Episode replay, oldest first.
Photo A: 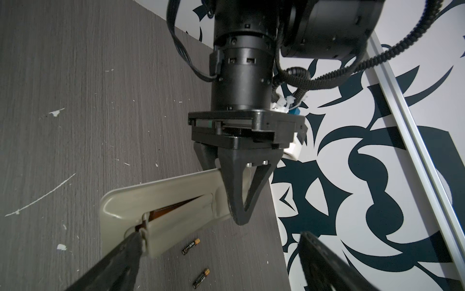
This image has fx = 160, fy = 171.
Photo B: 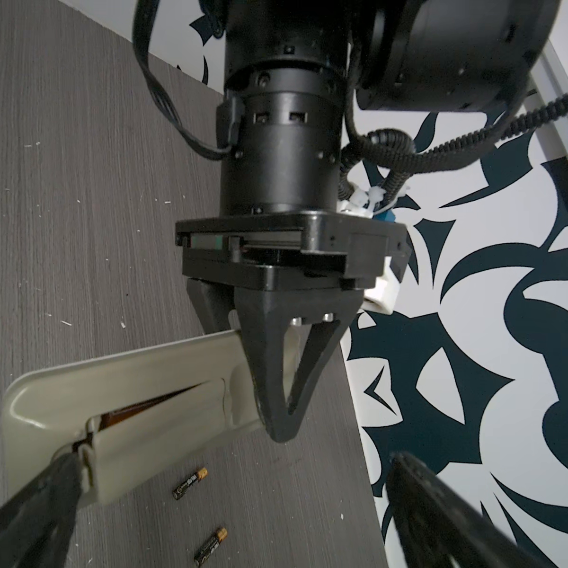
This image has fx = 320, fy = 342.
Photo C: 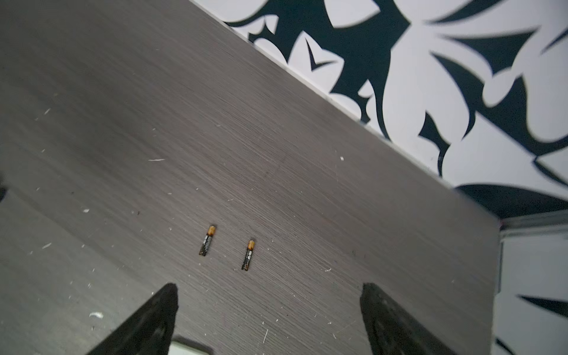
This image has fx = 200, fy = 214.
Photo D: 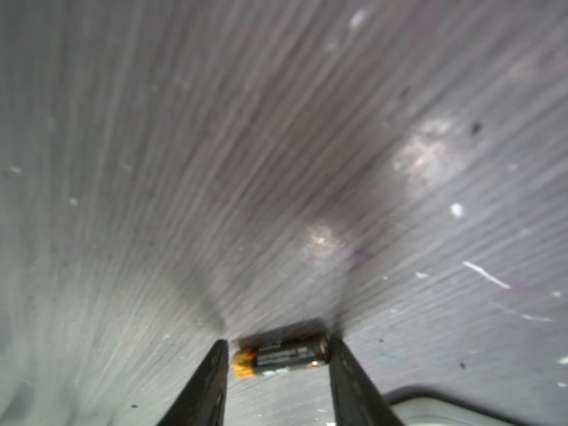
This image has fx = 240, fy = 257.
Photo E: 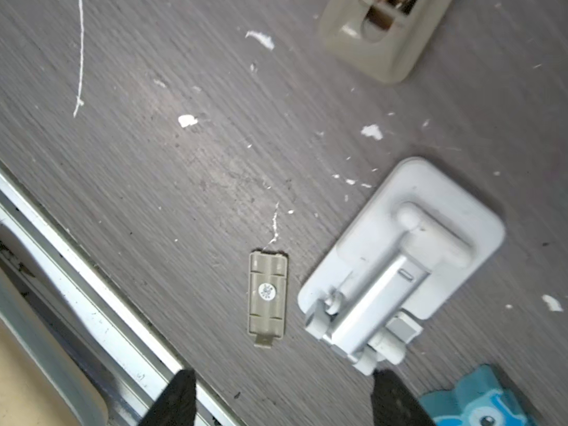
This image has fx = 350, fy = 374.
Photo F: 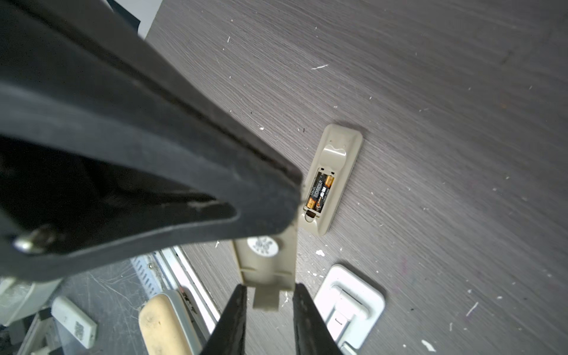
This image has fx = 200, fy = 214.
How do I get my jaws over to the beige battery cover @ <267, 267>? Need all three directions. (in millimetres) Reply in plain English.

About 1 mm to the left, 20 mm up and 3 mm back.

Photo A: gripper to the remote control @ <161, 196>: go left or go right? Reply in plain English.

That's left.

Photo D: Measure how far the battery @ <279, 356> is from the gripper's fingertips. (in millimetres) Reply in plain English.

roughly 2 mm

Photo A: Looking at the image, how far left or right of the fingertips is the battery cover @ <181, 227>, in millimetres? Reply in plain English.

Roughly 29 mm to the left.

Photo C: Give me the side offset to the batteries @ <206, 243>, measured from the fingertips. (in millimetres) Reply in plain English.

It comes to 96 mm to the left.

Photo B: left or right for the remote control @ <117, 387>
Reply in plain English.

Left for the remote control @ <117, 387>.

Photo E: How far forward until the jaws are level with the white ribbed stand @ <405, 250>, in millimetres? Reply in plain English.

Approximately 84 mm.

